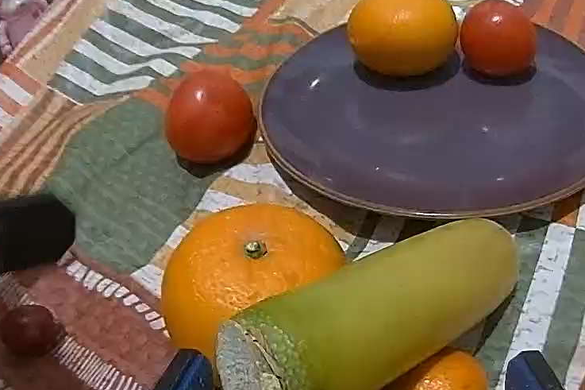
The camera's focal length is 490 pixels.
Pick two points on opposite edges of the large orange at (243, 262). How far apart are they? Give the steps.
Actual size: about 5.9 cm
Opposite edges: (165, 321), (307, 215)
Apparent size = sqrt((307 - 165)^2 + (321 - 215)^2) = 177 px
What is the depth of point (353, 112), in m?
0.259
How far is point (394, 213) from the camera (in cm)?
19.3
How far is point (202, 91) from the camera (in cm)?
23.4
